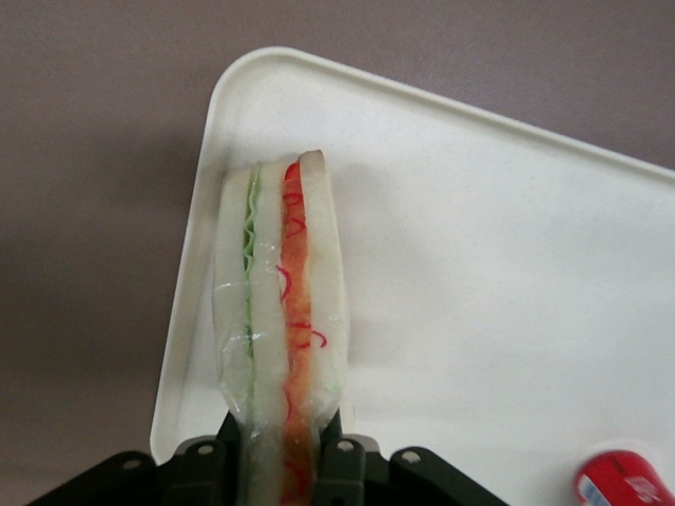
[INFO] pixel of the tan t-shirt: Tan t-shirt not found.
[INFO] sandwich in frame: Yes.
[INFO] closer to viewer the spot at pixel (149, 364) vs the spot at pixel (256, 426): The spot at pixel (256, 426).
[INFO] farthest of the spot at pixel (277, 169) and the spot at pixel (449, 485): The spot at pixel (277, 169).
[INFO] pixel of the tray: (475, 242)
